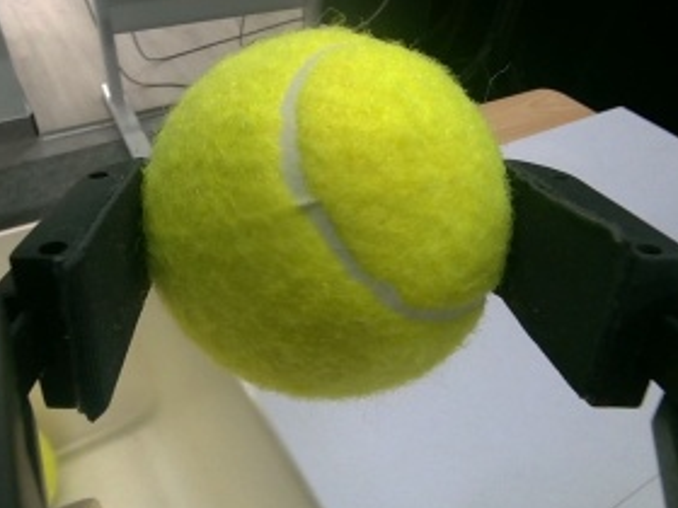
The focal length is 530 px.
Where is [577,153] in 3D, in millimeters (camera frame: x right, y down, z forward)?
(253, -108, 584)

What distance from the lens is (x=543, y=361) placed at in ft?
1.23

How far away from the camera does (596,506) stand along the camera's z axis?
0.31 m

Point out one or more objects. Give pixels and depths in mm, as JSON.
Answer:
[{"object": "yellow tennis ball", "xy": [325, 209], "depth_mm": 81}, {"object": "cream tub", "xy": [190, 448], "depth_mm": 280}]

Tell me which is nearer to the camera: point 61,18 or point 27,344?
point 27,344

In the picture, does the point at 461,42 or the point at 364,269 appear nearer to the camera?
the point at 364,269

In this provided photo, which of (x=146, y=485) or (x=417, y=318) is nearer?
(x=417, y=318)

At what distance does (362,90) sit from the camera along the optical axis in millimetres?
84

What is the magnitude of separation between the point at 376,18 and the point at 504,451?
6.158 feet

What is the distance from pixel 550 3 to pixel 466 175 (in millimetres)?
1608

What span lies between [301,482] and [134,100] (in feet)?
6.37

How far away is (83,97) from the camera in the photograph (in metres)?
1.80

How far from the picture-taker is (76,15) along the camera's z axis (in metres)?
2.31

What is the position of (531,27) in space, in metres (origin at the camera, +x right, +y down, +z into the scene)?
(0.533, -0.632, 1.502)

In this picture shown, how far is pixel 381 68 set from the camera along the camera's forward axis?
0.09 metres

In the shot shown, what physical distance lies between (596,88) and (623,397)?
153.4 cm

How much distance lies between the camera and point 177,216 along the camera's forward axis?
89 millimetres

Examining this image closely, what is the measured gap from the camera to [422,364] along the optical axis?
0.10 meters
